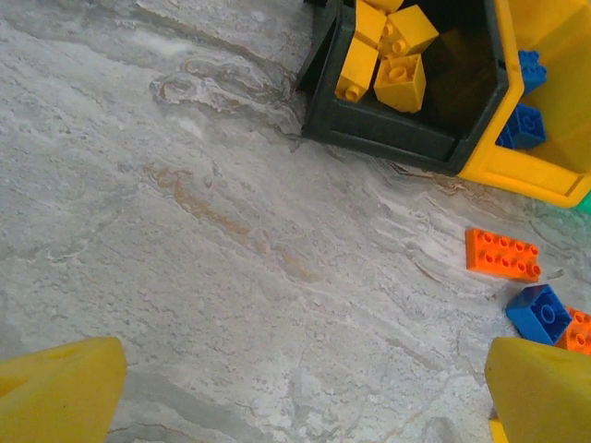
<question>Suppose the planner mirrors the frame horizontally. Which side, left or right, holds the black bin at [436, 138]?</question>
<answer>left</answer>
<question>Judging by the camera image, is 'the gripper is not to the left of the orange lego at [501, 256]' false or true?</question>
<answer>false</answer>
